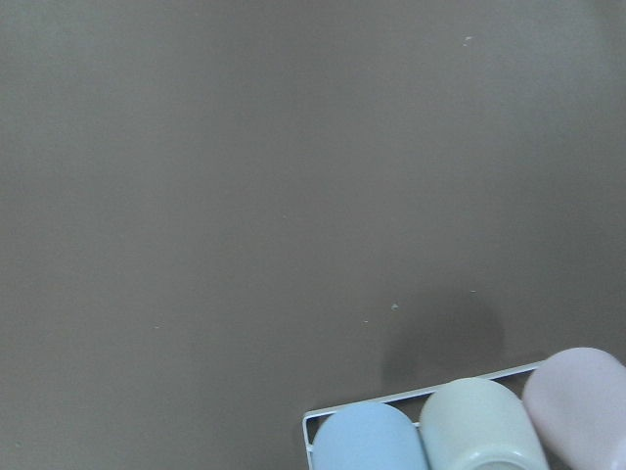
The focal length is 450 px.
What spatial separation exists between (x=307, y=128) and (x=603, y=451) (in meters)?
0.324

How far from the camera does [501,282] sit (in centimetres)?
40.8

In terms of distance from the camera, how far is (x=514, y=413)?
10.93 inches

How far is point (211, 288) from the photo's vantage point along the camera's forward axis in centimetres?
40.3

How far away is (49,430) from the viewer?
15.22 inches

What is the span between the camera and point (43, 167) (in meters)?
0.413

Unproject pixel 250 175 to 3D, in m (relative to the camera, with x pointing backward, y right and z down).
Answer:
(-0.415, -0.057, -0.057)

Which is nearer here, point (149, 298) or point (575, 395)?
point (575, 395)

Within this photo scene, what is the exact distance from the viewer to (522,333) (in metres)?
0.402

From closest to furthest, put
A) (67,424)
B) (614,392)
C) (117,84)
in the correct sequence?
1. (614,392)
2. (67,424)
3. (117,84)

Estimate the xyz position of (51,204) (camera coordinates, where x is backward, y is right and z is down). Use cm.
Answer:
(-40.9, -23.6, -3.0)

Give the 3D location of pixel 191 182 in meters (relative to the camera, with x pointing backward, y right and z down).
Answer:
(-0.414, -0.111, -0.050)

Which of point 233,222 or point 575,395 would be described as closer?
point 575,395

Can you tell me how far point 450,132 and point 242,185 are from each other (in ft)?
0.653

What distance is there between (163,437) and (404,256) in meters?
0.260

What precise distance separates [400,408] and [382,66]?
312mm

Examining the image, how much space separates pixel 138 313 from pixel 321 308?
6.32 inches

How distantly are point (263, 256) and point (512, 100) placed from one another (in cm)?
27.4

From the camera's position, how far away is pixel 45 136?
41.7cm

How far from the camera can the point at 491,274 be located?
16.07 inches

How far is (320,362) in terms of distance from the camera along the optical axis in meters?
0.396

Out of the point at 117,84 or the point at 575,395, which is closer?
the point at 575,395

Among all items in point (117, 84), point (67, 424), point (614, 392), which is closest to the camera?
point (614, 392)
